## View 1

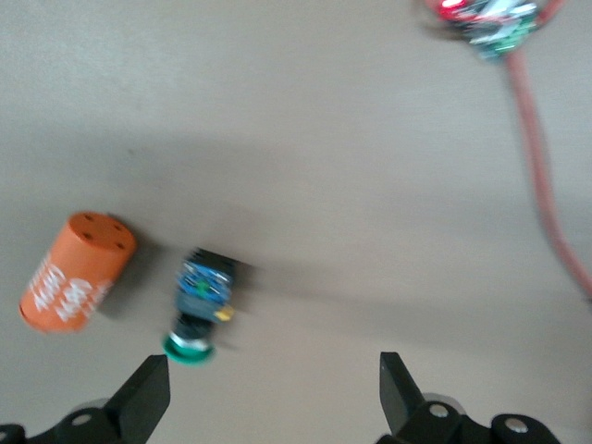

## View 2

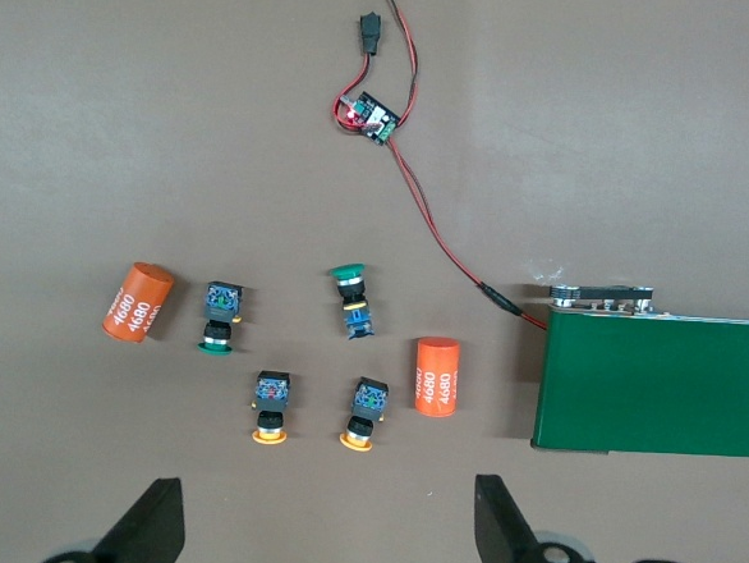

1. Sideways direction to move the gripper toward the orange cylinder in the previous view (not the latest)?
left
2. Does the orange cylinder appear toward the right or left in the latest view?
left
